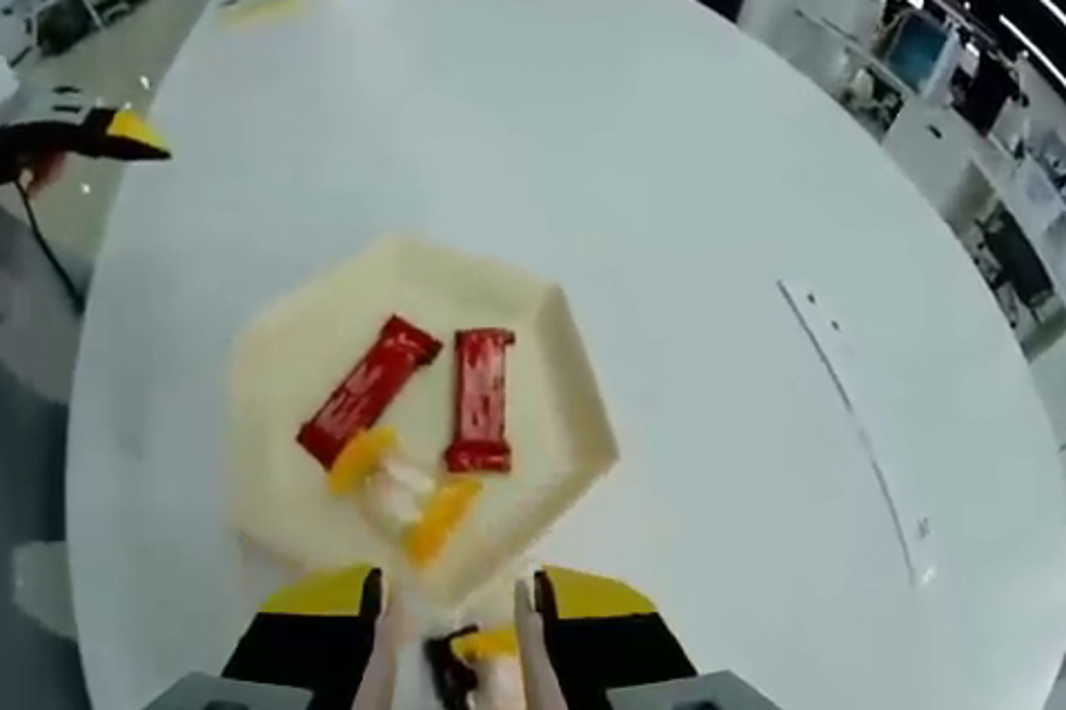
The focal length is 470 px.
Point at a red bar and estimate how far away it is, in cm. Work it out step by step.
Position in the image: (403, 350)
Edges: (307, 450), (419, 329)
Size in the image = √((419 - 307)² + (450 - 329)²) = 165 px
Physical size ≈ 9.6 cm
Depth = focal length · physical size / size in the image = 470 · 9.6 / 165 = 27.3 cm
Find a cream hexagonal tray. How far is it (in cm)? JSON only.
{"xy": [308, 339], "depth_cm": 28.2}
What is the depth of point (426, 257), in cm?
29.4
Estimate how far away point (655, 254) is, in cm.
34.6
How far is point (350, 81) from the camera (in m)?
0.47
